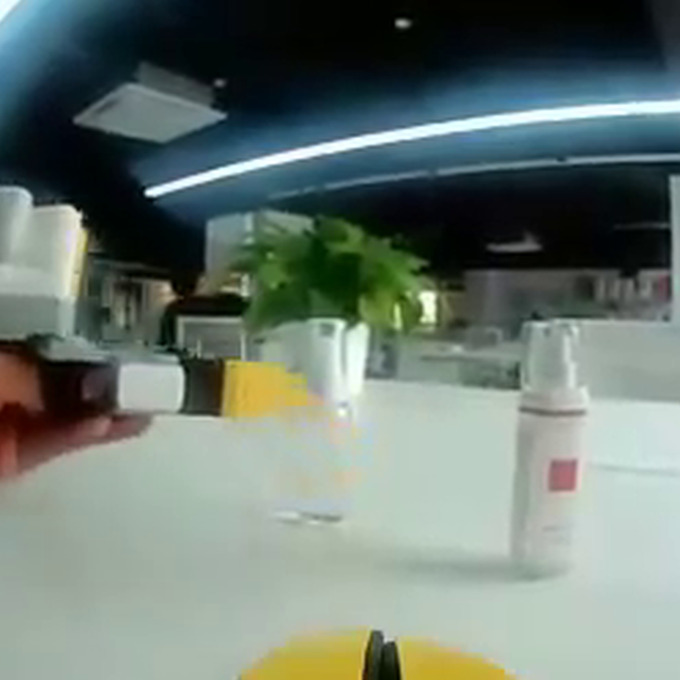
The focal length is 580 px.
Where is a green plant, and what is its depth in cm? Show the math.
Location: (327, 270)
Endpoints: (248, 275), (418, 271)
Apparent size = √((418 - 248)² + (275 - 271)²) = 170 px
Physical size ≈ 28.4 cm
Distance = focal length · physical size / apparent size = 580 · 28.4 / 170 = 96.9 cm
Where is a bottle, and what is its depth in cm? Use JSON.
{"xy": [552, 396], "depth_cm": 26.6}
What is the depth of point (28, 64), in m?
2.78
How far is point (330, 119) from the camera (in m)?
3.83
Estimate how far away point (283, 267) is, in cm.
90.7
